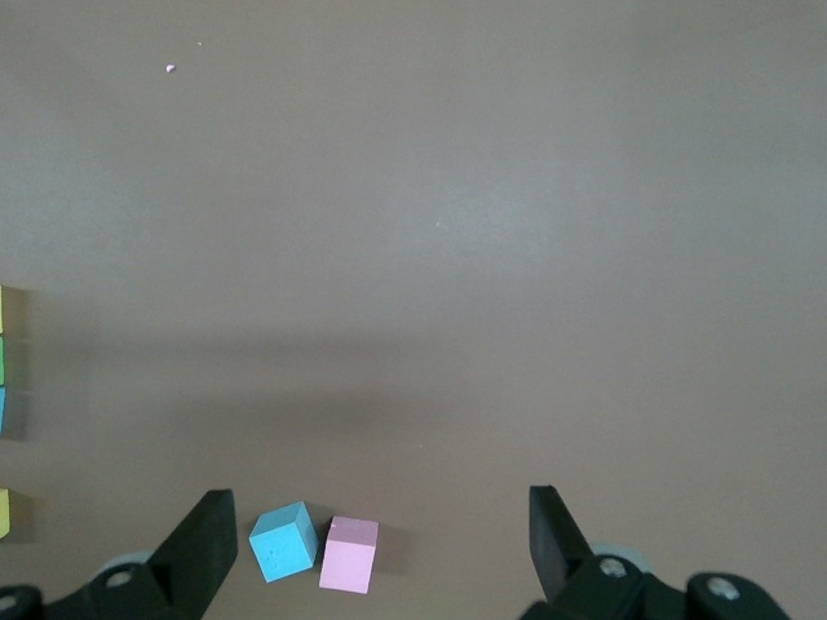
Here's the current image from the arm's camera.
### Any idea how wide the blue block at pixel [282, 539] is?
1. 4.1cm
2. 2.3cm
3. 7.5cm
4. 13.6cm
3.

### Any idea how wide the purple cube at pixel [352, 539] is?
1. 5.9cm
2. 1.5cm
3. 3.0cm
1.

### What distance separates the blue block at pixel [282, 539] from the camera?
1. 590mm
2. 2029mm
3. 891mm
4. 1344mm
1.

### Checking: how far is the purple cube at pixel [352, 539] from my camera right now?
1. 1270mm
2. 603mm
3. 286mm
2.

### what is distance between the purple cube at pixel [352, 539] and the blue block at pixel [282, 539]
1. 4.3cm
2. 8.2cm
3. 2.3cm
2.

